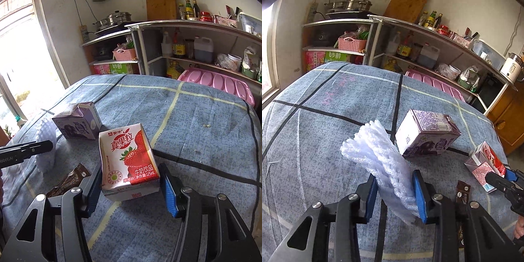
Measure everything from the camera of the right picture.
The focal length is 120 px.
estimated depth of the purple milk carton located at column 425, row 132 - 124 millimeters.
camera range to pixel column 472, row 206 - 57 millimeters.
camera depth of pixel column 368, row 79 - 266 millimeters.
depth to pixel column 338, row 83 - 234 millimeters.
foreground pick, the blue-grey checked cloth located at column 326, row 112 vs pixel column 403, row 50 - The blue-grey checked cloth located at column 326, row 112.
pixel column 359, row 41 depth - 670 millimeters.
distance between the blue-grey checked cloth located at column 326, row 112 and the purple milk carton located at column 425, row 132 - 144 millimeters.
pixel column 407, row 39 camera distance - 836 millimeters.
